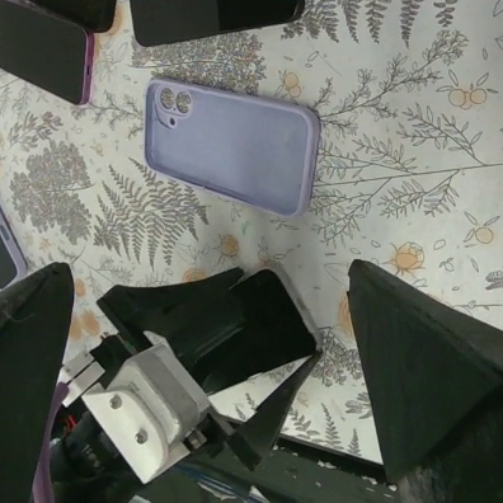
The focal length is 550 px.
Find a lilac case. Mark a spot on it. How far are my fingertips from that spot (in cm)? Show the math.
Where the fingertips would meet: at (209, 272), depth: about 14.9 cm
Lilac case: at (231, 141), depth: about 39.9 cm
Forward = object depth - fingertip depth = 39.9 - 14.9 = 25.0 cm
Right of the fingertips: about 1.5 cm
Down from the fingertips: about -6.4 cm
Distance = sqrt(forward^2 + right^2 + down^2) = sqrt(25.0^2 + 1.5^2 + (-6.4)^2) = 25.8 cm
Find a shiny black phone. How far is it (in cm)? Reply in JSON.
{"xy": [43, 46], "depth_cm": 50.7}
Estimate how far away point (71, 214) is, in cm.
55.3
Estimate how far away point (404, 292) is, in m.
0.113
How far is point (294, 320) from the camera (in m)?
0.396
